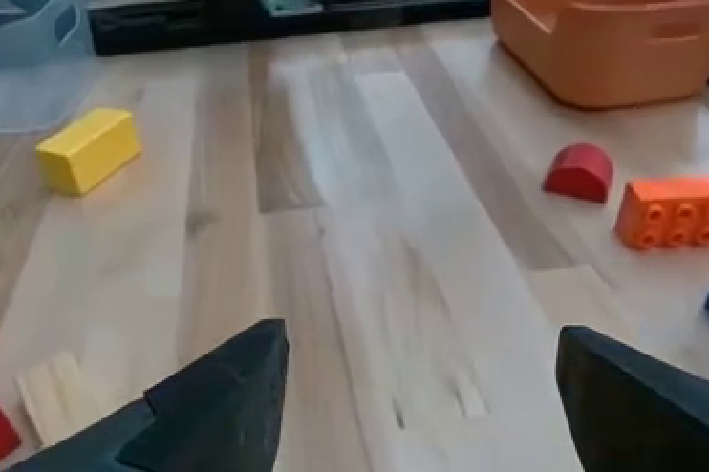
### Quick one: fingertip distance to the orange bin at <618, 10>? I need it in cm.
approx 36.7 cm

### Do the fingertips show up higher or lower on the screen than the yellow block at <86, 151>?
Lower.

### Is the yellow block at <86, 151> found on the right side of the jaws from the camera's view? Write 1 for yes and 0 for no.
0

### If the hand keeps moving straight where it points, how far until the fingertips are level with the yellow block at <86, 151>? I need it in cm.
Approx. 28.7 cm.

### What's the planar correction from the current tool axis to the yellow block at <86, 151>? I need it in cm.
Left: 18.8 cm, then down: 2.7 cm.

